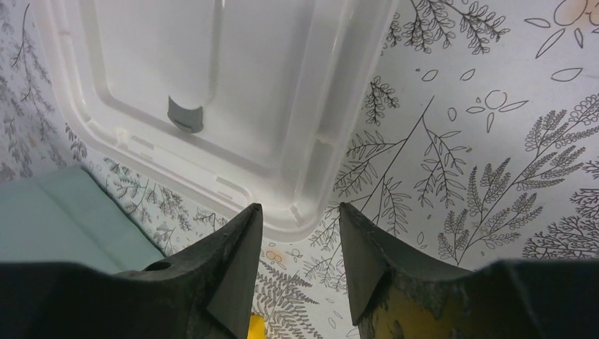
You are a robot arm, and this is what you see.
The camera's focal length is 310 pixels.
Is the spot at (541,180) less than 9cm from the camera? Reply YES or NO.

NO

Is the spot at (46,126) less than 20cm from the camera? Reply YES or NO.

NO

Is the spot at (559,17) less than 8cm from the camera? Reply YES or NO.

NO

